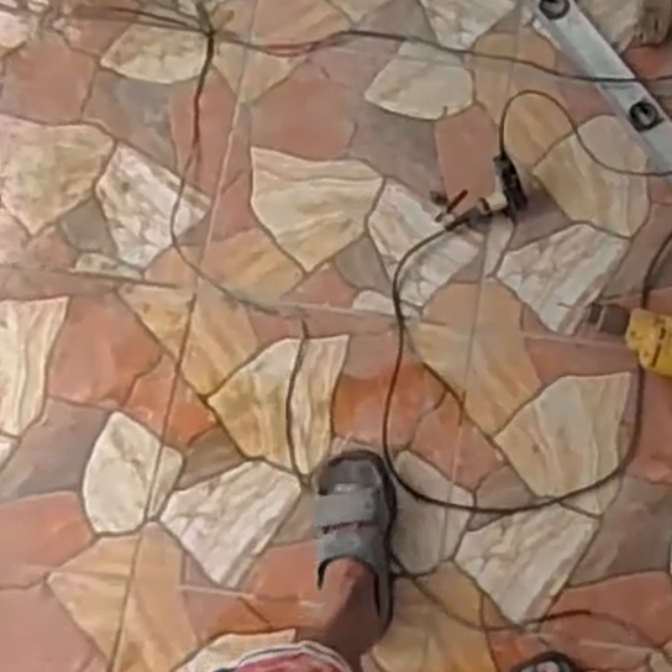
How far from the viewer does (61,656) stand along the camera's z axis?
1.323m

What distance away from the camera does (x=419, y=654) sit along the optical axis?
4.105 ft

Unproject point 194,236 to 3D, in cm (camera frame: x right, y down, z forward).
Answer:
(-18.9, -14.0, 141.6)

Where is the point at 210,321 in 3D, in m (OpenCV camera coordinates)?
(-0.164, -0.020, 1.390)

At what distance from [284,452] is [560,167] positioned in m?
0.550

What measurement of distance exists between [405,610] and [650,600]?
321 mm

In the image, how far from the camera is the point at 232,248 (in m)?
1.405

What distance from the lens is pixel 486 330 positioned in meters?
1.322

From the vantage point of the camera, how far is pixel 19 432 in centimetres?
139.8

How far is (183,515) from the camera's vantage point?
52.72 inches

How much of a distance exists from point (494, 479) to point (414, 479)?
0.355 ft

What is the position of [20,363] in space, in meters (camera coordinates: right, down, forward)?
(-0.415, 0.038, 1.417)

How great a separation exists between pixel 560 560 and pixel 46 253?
81.8 centimetres

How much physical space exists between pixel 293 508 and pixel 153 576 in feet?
0.651

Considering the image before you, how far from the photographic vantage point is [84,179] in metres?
1.452

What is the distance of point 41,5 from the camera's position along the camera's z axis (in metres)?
1.501

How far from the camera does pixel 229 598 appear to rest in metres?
1.310

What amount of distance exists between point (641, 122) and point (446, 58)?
0.300 metres
